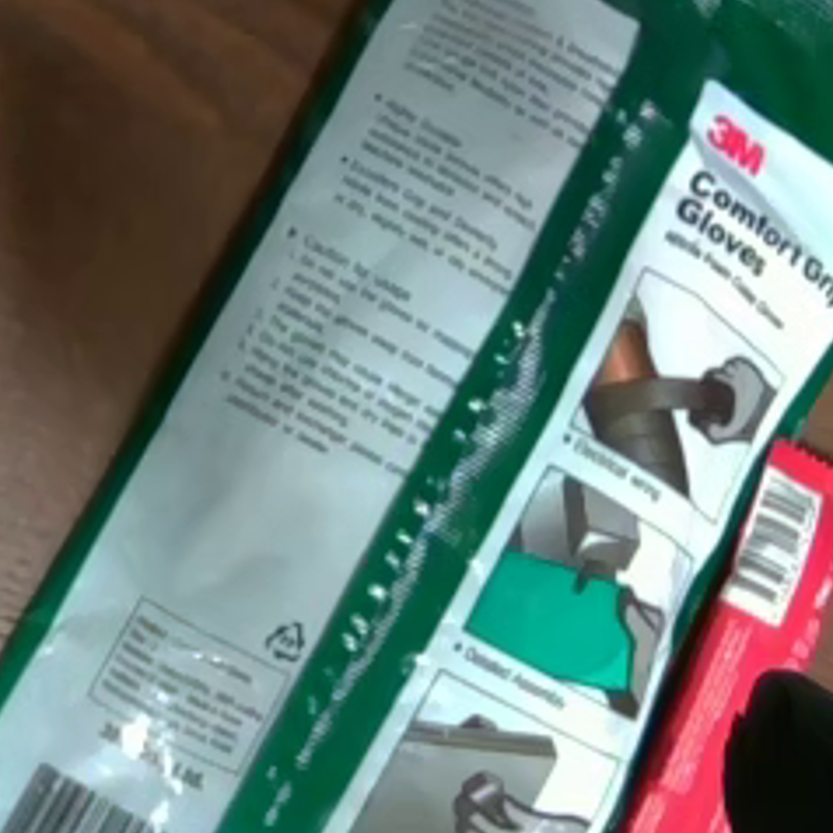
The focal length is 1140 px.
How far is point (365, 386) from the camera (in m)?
0.230
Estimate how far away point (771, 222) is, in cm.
25.1
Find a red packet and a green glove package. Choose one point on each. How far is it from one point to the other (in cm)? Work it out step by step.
Red packet: pixel (810, 505), depth ≈ 26.0 cm
Green glove package: pixel (656, 103), depth ≈ 24.6 cm
Gap in the image plane ≈ 9.8 cm
Depth gap = 26.0 - 24.6 = 1.4 cm
Distance = √(gap in the image plane² + depth gap²) = √(9.8² + 1.4²) = 9.9 cm
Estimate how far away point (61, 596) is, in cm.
22.5
